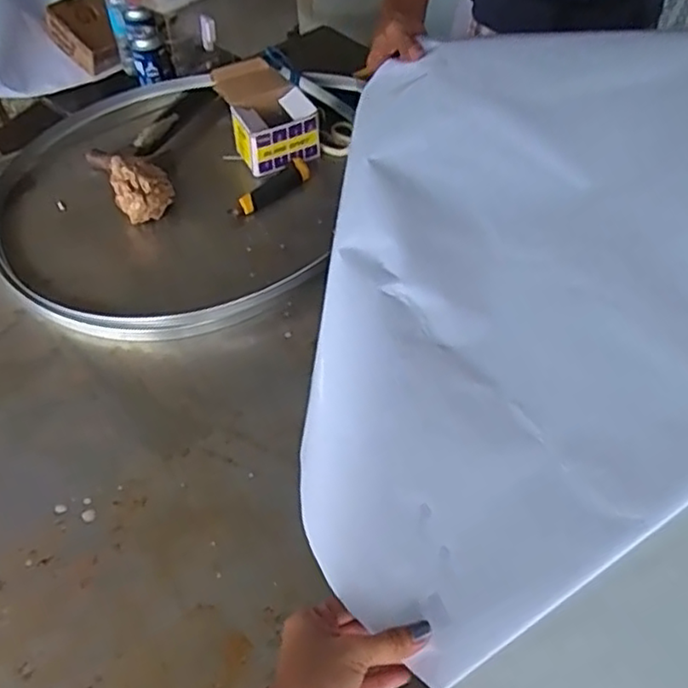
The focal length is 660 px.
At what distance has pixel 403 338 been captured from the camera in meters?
0.58

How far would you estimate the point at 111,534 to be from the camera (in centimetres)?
65.7

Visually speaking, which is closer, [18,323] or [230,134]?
[18,323]

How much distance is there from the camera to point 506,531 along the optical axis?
47.5 centimetres

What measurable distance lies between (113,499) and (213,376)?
178 millimetres

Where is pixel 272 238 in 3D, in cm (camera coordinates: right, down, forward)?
(-10.0, -14.8, 92.6)

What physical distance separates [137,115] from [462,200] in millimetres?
676

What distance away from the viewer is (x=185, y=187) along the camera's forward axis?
1.02 m

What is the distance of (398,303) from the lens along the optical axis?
60.1 cm

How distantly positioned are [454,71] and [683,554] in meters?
0.56

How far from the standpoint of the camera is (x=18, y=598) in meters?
0.62

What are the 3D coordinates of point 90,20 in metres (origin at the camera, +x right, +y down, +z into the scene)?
(-0.587, -0.751, 1.520)

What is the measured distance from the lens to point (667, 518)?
0.48 metres

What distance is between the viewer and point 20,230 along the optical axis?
96.6 cm

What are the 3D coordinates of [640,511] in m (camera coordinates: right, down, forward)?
(0.218, 0.123, 0.481)

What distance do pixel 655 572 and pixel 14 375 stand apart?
0.71 meters

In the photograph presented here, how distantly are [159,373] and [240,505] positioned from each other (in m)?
0.22

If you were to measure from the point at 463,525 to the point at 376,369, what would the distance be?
0.15 m

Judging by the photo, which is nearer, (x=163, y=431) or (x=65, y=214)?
(x=163, y=431)

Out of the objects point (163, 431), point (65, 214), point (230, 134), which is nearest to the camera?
point (163, 431)

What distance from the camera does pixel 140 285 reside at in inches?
33.94

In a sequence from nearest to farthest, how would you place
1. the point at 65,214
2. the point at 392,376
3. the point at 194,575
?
the point at 392,376
the point at 194,575
the point at 65,214

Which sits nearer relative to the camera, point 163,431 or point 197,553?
point 197,553
